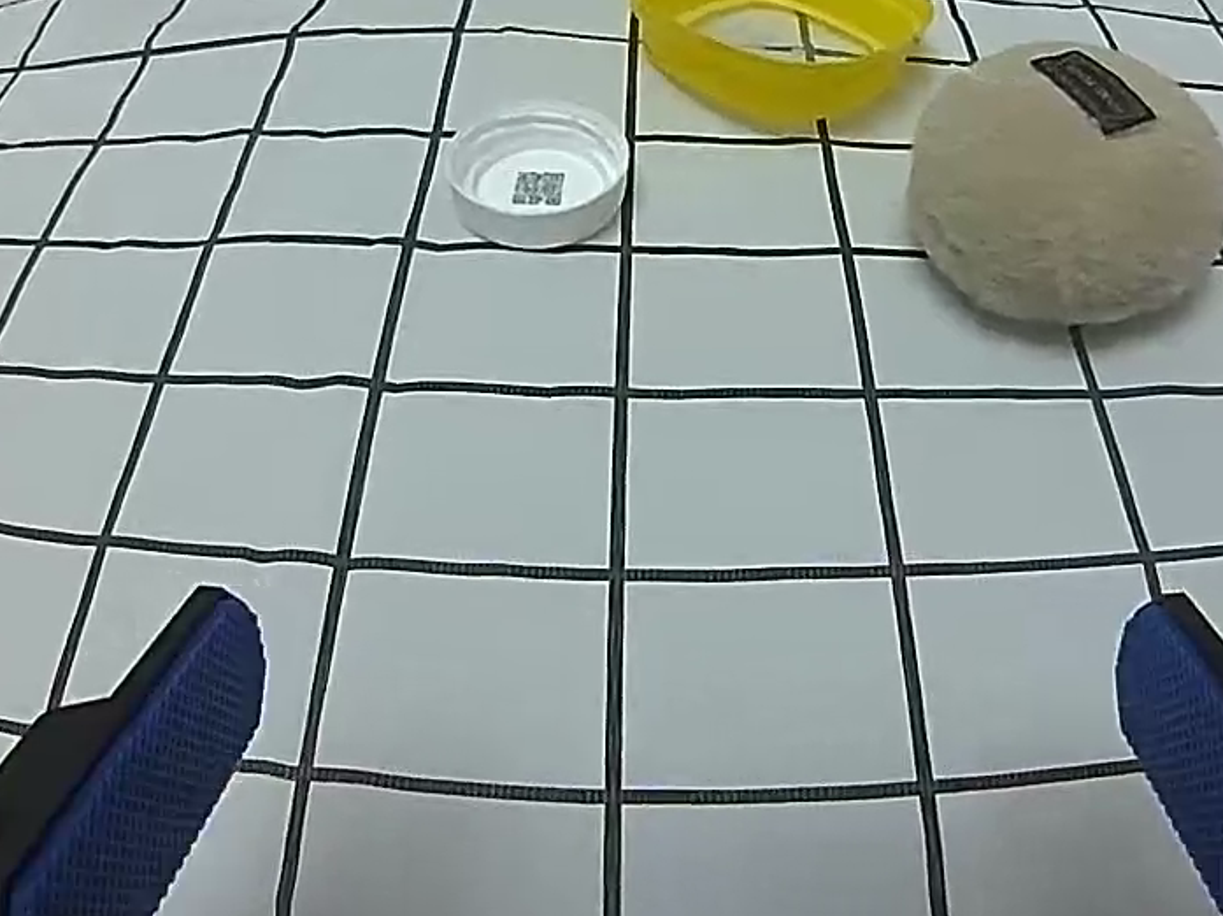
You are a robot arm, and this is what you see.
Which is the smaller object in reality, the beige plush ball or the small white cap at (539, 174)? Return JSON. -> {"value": "small white cap"}
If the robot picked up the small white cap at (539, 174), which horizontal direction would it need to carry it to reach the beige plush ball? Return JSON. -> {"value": "right"}
